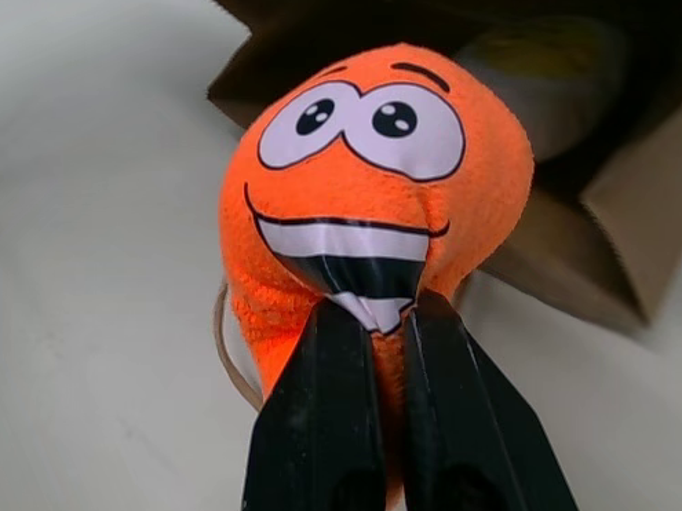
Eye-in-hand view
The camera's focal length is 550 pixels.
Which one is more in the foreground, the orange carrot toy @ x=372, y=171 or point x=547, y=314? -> The orange carrot toy @ x=372, y=171.
